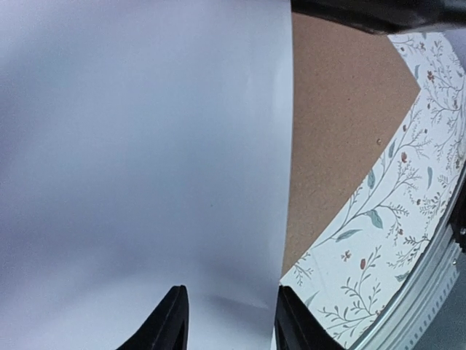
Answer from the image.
Prompt: The brown backing board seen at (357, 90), left or right of the fingertips, and how much in centimeters? Round it.
Response: Looks like 11 cm right.

Prompt: Going 20 cm along the direction the fingers point: short of the brown backing board still?
Response: no

Prompt: Could you tell me the side and height adjustment to line the gripper up with the sheet seen at (146, 116) in centimeters? Round it.
Response: 6 cm left and 5 cm up to line up with the sheet seen at (146, 116).

